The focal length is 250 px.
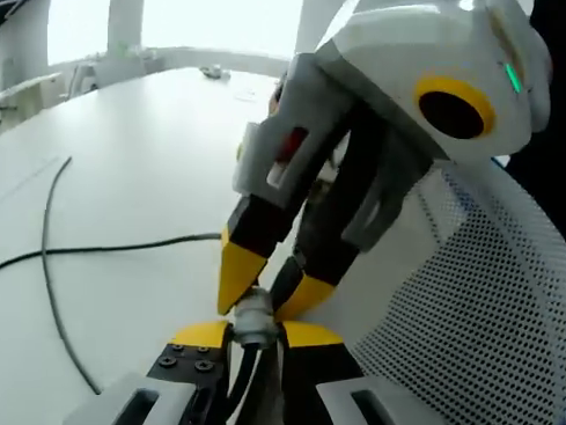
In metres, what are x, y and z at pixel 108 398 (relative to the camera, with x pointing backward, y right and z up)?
(-0.040, -0.047, -0.053)

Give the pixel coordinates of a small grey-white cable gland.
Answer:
[252,317]

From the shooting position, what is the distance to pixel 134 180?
1.282 ft

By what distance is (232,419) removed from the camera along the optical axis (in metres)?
0.16

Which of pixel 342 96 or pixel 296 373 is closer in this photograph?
pixel 296 373

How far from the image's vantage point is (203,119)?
69.0cm

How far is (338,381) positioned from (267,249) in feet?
0.21

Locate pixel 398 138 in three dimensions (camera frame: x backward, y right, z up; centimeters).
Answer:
(-10.1, 5.4, 3.4)

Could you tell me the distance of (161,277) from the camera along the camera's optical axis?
0.845 ft

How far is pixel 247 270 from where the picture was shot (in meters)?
0.11

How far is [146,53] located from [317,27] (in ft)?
5.72

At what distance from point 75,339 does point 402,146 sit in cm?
32.1

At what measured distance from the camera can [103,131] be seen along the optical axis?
0.54 metres

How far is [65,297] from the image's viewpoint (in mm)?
191

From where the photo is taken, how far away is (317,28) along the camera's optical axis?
1736mm

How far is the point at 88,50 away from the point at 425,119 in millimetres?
3861

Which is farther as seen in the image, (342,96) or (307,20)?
(307,20)

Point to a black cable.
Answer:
[244, 381]

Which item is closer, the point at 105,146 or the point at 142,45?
the point at 105,146
